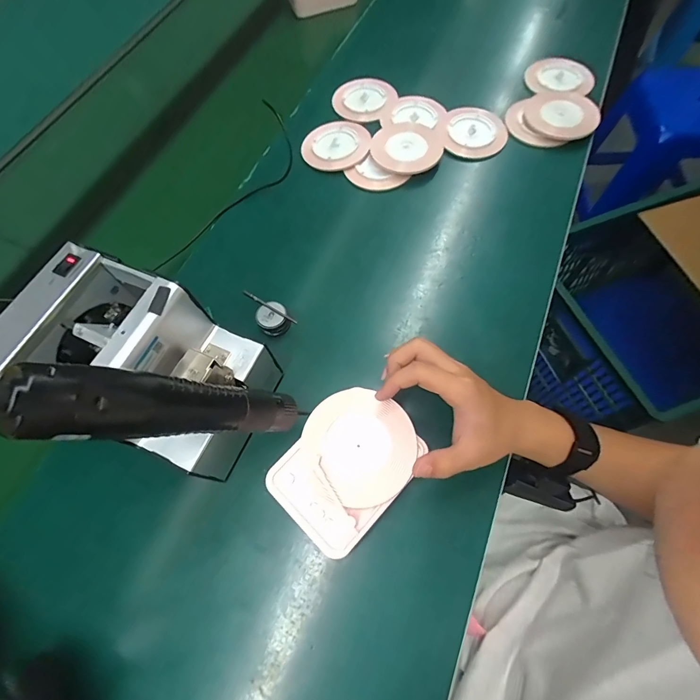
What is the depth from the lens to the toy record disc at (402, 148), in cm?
53.9
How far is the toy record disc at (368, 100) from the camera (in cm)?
59.6
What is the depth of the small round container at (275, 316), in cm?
44.1
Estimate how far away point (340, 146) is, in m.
0.55
